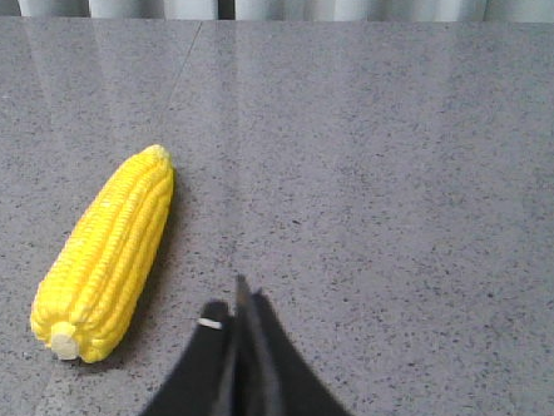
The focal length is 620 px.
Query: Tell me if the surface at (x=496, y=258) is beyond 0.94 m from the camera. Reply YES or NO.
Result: NO
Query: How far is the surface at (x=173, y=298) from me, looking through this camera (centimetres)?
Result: 36.6
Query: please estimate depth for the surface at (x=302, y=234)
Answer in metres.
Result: 0.411
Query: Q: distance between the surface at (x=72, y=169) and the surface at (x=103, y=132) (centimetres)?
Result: 5.7
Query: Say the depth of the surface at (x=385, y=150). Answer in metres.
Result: 0.491
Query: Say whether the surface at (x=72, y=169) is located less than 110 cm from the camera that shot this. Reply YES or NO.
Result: YES
